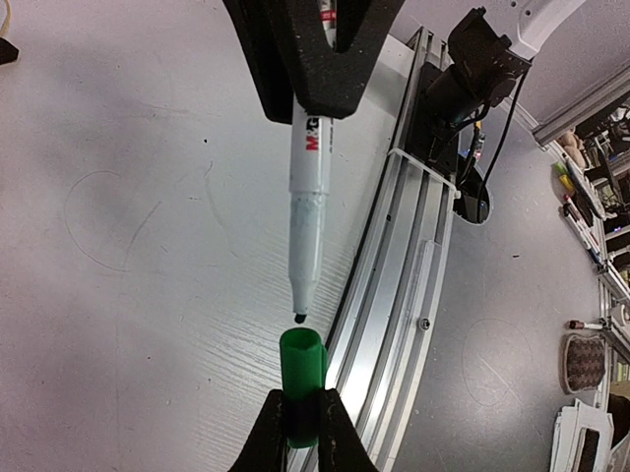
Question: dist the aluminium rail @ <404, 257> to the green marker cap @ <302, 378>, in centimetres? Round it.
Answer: 24cm

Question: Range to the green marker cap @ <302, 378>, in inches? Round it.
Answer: 3in

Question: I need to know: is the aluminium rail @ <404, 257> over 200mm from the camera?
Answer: yes

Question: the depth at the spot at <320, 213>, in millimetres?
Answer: 77mm

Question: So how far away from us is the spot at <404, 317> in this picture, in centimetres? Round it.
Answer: 28cm

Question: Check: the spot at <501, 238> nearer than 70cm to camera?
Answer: yes

